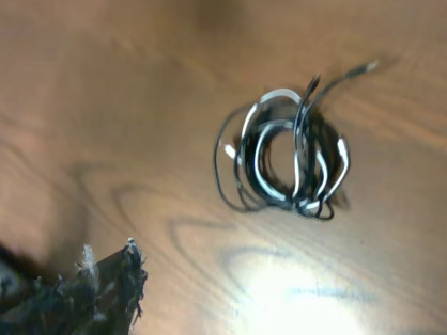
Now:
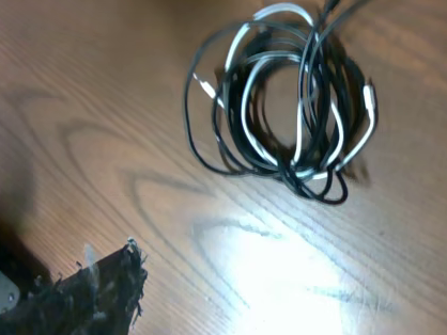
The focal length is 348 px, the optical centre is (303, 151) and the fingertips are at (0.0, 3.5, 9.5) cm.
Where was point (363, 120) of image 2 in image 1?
[340, 162]
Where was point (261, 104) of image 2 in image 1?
[268, 159]
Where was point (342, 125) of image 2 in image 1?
[326, 167]
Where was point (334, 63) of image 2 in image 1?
[317, 126]
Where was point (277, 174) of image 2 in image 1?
[283, 205]
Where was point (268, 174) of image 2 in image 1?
[275, 206]
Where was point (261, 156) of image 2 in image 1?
[270, 194]
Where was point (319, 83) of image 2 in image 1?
[307, 140]
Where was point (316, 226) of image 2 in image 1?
[313, 243]
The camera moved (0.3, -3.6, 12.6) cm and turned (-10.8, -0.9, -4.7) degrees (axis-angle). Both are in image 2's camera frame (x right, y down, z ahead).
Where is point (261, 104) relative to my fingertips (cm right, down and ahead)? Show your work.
Same point in image 1: (268, 159)
Lens distortion: small
With the camera's turn undone = (268, 159) rotated by (10.8, 0.9, 4.7) degrees = (275, 90)
Shift in x = 275 - 261 = 14 px
Pixels from centre = 275 - 303 = -28 px
Depth = (focal length · move right - pixels from centre · move ahead) / shift = (348 · 0.3 - (-28) · 12.6) / 14 = (104.4 - (-352.8)) / 14 = 457.2 / 14 = 32.7 cm
Right of the camera = (x - centre x) · depth / focal length = (261 - 303) · 32.7 / 348 = -3.9 cm
Down from the camera = (y - centre y) · depth / focal length = (104 - 151) · 32.7 / 348 = -4.4 cm
Offset = (right, down, depth) - fingertips = (-3.9, -4.4, 32.7) - (0.0, 3.5, 9.5) = (-3.9, -7.9, 23.2) cm
Between the fingers? no
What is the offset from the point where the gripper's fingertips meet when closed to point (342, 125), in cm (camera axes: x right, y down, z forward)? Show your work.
Same point in image 1: (326, 167)
Lens distortion: small
With the camera's turn undone = (326, 167) rotated by (10.8, 0.9, 4.7) degrees = (333, 103)
Shift in y = 103 - 125 = -22 px
Pixels from centre = 103 - 151 = -48 px
Depth = (focal length · move down - pixels from centre · move ahead) / shift = (348 · (-3.6) - (-48) · 12.6) / (-22) = (-1252.8 - (-604.8)) / (-22) = -648 / (-22) = 29.5 cm
Right of the camera = (x - centre x) · depth / focal length = (342 - 303) · 29.5 / 348 = 3.3 cm
Down from the camera = (y - centre y) · depth / focal length = (125 - 151) · 29.5 / 348 = -2.2 cm
Offset = (right, down, depth) - fingertips = (3.3, -2.2, 29.5) - (0.0, 3.5, 9.5) = (3.3, -5.7, 20.0) cm
Between the fingers? no
